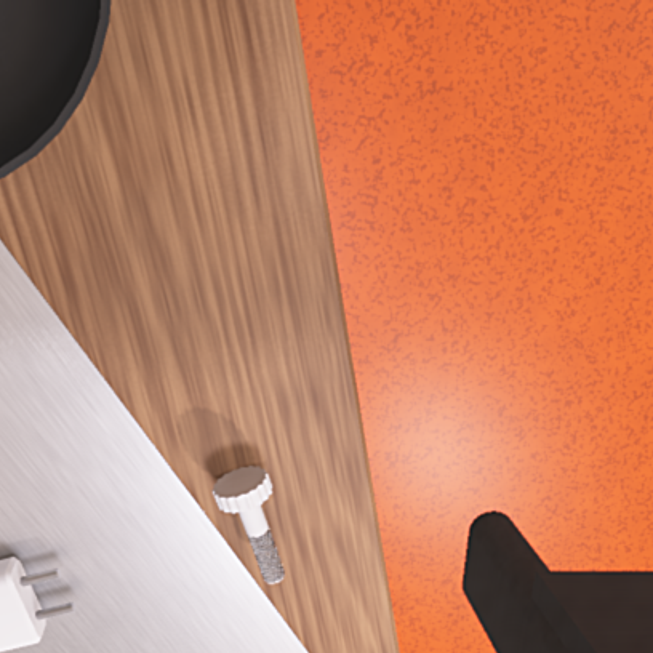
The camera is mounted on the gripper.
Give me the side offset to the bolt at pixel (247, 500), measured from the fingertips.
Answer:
Right by 21 millimetres
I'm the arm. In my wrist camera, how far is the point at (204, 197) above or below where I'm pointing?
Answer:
Up by 43 millimetres
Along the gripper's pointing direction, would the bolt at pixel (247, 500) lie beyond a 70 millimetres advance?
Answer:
Yes
